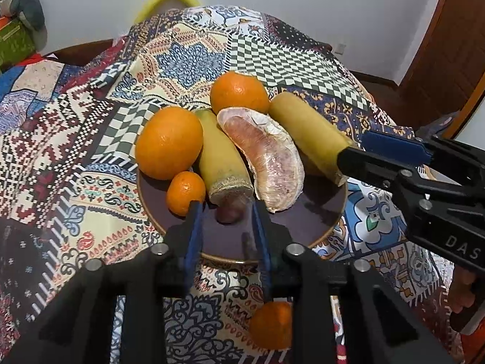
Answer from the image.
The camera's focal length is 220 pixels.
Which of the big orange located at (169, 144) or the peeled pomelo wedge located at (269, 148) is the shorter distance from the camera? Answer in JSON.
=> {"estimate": "big orange"}
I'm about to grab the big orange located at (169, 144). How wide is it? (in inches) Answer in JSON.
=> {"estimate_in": 1.9}
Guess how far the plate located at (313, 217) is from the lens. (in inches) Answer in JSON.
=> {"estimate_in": 6.7}
